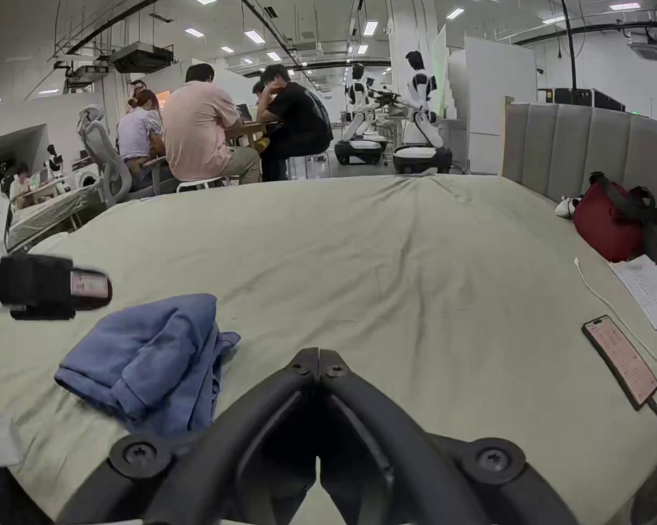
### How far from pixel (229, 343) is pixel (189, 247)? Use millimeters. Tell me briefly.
Estimated: 325 mm.

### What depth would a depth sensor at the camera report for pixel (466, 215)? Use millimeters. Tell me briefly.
533 mm, roughly.

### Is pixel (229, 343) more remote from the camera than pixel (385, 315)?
No

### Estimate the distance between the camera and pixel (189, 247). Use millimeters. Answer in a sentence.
That's 498 mm.

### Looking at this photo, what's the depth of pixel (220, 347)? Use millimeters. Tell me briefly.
About 251 mm.

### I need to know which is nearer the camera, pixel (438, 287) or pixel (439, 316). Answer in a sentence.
Pixel (439, 316) is nearer.

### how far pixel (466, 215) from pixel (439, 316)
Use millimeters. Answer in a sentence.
I get 341 mm.

